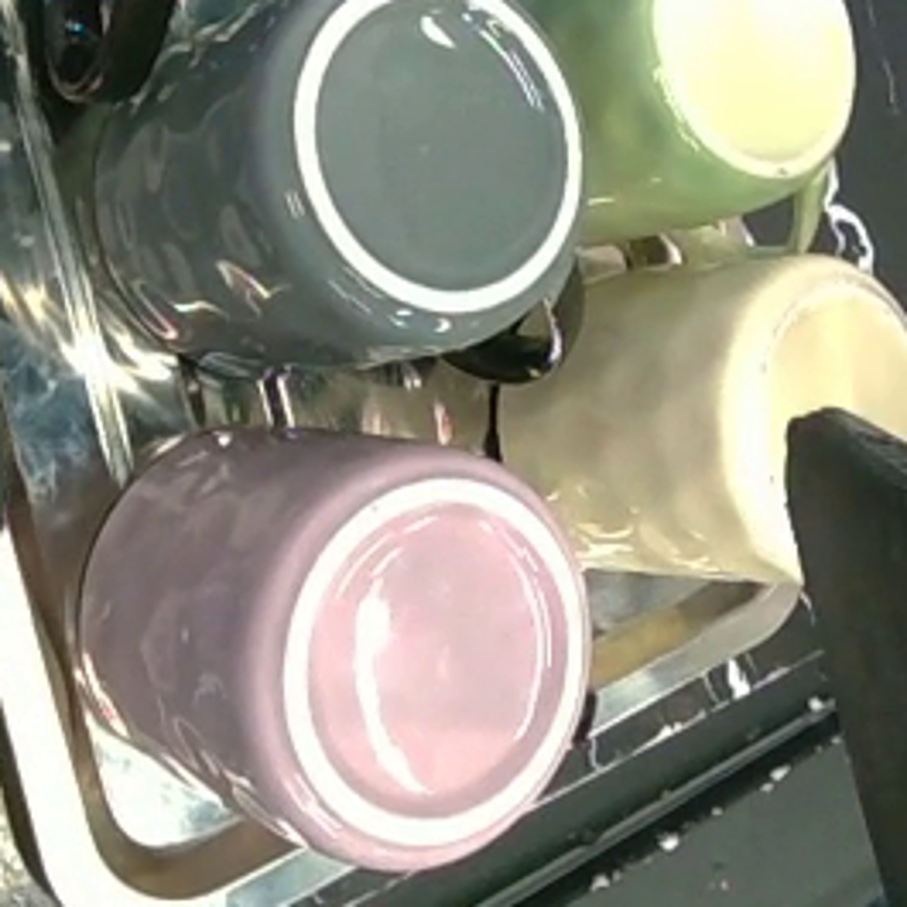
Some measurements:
To shift a digital zoom from framing the green mug @ (693, 11) to framing the dark grey mug @ (340, 172), which horizontal direction must the view pan in the image, right or left?
left
When handing tools across in bottom-to-top image order, which of the green mug @ (693, 11) or the dark grey mug @ (340, 172) passes over first?
the dark grey mug
Suppose the image is mirrored so that its left and right trade places. Is the metal tray @ (145, 857) then on the left or right side?
right
If a robot asked for the leftmost of the green mug @ (693, 11) and the dark grey mug @ (340, 172) picked the green mug @ (693, 11), did it make a mistake?
yes
